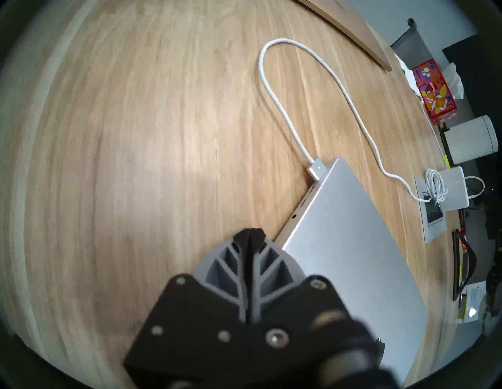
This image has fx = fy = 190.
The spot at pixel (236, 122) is 0.0 cm above the table.
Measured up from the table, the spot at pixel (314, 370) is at 7.2 cm.
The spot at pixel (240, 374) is 6.2 cm above the table.
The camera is 10.6 cm above the table.
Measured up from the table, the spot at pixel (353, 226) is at 2.2 cm.
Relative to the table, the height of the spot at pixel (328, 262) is 2.2 cm.
